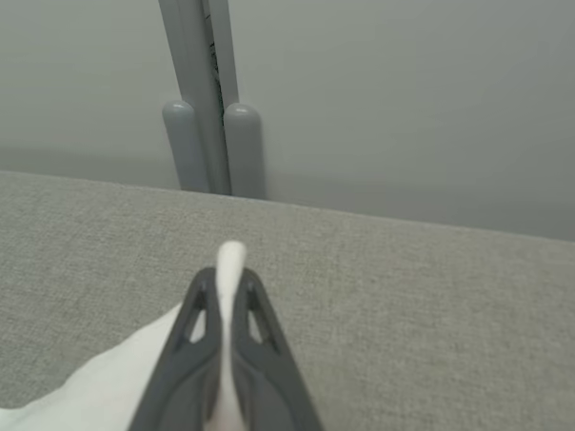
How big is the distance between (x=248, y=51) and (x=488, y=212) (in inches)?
12.65

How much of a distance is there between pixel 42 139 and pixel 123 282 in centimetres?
50.7

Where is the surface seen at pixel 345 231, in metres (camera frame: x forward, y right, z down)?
(0.235, 0.028, 0.008)

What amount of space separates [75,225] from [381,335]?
16.1cm

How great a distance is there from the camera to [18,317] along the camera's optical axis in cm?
18.8

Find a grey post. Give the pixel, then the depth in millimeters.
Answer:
(195, 63), 500 millimeters

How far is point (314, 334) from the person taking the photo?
186 millimetres

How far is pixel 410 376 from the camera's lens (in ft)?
0.571

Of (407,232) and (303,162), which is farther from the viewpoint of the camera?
(303,162)

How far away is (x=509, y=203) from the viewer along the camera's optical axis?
0.547 metres

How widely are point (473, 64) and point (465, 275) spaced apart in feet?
0.943

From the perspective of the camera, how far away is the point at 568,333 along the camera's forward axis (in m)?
0.191

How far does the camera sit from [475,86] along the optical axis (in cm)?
45.5

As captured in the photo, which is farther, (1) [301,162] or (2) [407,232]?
(1) [301,162]

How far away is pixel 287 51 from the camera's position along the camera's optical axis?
465mm

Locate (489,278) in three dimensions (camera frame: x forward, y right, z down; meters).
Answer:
(0.213, 0.087, 0.028)

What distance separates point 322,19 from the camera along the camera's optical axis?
436 millimetres

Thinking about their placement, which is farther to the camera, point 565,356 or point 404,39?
point 404,39
